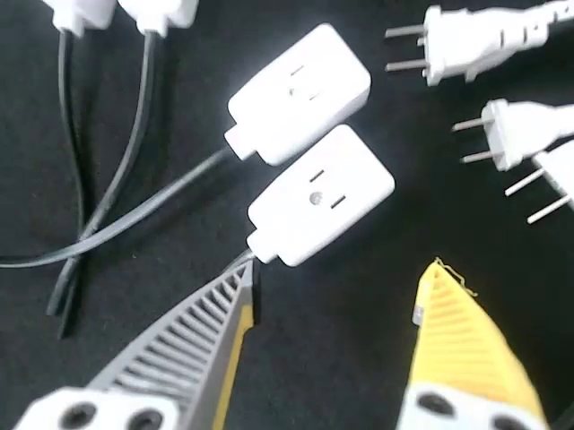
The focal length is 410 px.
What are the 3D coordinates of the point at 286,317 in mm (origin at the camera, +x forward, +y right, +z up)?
(166, 4, -44)

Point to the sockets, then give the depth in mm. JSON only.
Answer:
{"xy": [301, 94], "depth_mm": 153}

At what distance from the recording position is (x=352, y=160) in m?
0.147

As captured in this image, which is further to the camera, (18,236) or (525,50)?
(18,236)

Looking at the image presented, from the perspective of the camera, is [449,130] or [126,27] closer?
[449,130]

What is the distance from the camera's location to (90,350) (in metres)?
0.176

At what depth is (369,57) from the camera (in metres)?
0.171

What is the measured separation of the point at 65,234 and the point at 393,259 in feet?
0.466

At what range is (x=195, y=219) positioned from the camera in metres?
0.174

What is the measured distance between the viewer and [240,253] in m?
0.170

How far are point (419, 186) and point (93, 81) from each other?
150 millimetres

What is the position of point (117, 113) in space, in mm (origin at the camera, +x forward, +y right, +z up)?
(183, -72, 43)

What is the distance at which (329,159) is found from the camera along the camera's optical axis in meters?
0.148

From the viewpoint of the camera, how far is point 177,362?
0.087 metres

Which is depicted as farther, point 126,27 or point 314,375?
point 126,27

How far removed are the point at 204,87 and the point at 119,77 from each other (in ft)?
0.131

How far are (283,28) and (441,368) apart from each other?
0.483 feet

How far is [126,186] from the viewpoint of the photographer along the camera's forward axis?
0.180 m
